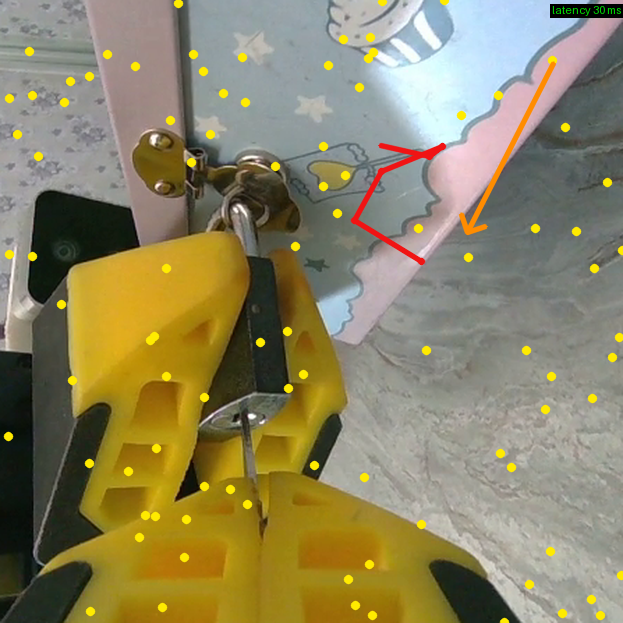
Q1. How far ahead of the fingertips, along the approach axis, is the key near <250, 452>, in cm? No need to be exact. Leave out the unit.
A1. 1

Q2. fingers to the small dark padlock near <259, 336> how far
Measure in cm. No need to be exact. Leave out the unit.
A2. 3

